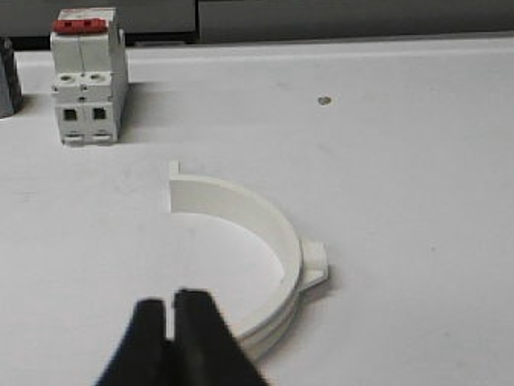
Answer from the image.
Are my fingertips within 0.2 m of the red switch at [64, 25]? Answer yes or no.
No
